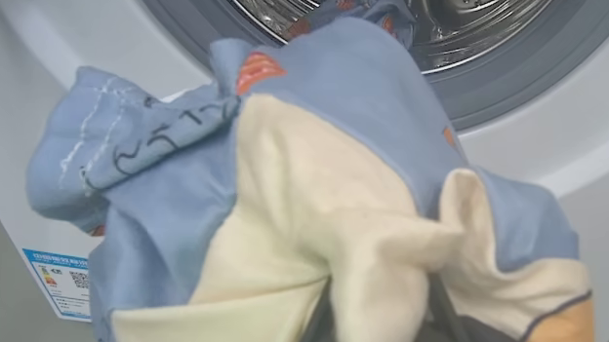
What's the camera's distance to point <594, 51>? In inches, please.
10.7 inches
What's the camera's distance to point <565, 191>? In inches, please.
12.8 inches
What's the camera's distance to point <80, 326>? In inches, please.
22.2 inches
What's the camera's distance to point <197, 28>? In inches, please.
12.4 inches
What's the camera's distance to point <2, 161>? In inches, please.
15.5 inches
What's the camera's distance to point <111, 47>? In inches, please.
12.8 inches
